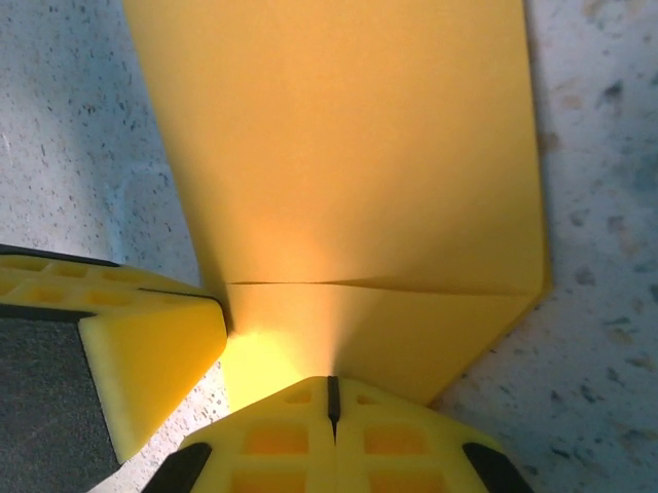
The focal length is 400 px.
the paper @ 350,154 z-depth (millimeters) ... 75
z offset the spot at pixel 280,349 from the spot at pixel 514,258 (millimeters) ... 43
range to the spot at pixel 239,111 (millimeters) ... 90
